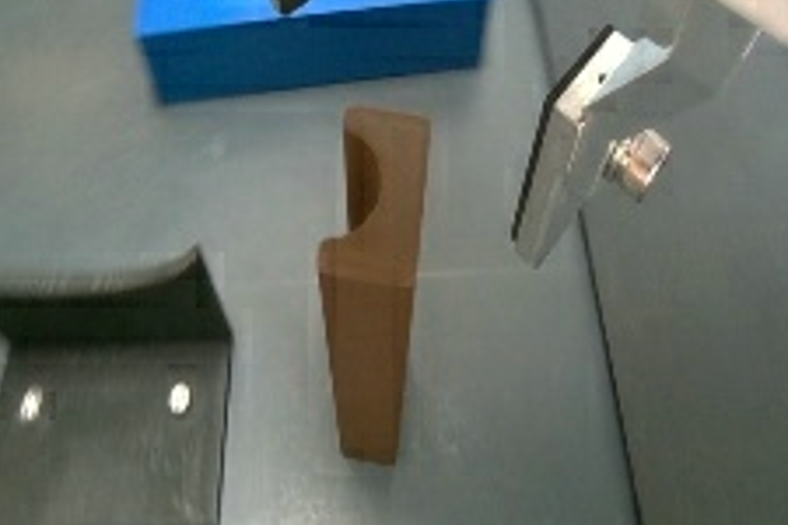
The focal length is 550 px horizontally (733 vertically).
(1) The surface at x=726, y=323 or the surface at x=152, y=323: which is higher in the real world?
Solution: The surface at x=726, y=323
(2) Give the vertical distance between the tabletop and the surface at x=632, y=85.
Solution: About 21.4 cm
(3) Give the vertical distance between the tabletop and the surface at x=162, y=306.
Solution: About 4.2 cm
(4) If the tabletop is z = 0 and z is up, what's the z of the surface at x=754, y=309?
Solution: About 6.2 cm
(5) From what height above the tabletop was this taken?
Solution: About 28.7 cm
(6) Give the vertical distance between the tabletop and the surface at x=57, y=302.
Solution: About 4.9 cm
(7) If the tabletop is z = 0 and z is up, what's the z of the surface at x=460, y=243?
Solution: About 0.0 cm
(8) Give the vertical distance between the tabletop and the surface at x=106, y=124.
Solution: About 0.0 cm
